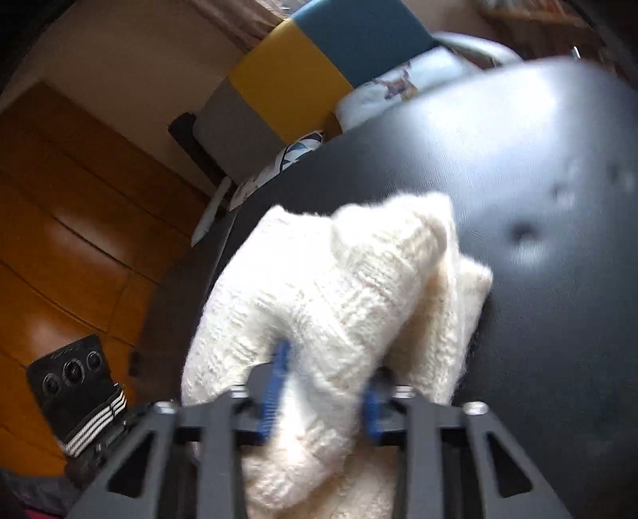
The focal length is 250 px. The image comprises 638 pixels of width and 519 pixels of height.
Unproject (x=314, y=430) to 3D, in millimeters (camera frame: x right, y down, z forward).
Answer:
(-2, 57, 79)

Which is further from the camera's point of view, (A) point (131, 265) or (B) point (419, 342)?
(A) point (131, 265)

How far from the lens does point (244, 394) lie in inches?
3.12

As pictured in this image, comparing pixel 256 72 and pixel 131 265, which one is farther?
pixel 131 265

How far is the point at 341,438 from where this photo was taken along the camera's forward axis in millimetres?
79

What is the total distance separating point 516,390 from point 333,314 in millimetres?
127

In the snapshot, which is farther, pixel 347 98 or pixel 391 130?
pixel 347 98

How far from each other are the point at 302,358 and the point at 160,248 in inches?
53.26

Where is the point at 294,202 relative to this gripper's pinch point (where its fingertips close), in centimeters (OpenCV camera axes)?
(-4.5, -16.8, 28.9)

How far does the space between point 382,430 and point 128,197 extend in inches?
58.33

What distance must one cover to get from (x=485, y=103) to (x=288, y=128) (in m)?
0.849

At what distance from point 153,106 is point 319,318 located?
5.110ft

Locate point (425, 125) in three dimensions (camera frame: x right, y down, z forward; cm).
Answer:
(15.5, -22.1, 28.4)

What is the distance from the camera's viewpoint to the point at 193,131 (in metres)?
1.028

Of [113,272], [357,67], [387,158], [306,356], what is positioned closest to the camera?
[306,356]

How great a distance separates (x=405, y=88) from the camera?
515mm

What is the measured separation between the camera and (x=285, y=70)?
68.9 cm

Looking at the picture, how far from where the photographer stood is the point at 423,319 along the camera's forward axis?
0.334ft

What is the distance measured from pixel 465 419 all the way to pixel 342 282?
0.068 metres

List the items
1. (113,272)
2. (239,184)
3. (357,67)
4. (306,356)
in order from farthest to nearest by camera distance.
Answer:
1. (239,184)
2. (113,272)
3. (357,67)
4. (306,356)

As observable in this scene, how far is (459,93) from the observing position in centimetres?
26.6

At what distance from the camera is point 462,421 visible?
2.50 inches

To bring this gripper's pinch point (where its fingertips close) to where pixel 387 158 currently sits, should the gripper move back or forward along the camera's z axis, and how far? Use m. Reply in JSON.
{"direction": "forward", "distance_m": 0.176}

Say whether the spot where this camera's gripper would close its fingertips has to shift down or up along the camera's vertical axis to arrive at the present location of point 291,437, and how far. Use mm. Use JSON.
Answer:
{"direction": "down", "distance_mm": 23}

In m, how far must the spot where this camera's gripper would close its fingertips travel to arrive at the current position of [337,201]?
0.248

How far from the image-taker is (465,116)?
23.7 centimetres

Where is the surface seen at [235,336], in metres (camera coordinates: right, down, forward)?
(-0.039, 0.027, 0.106)
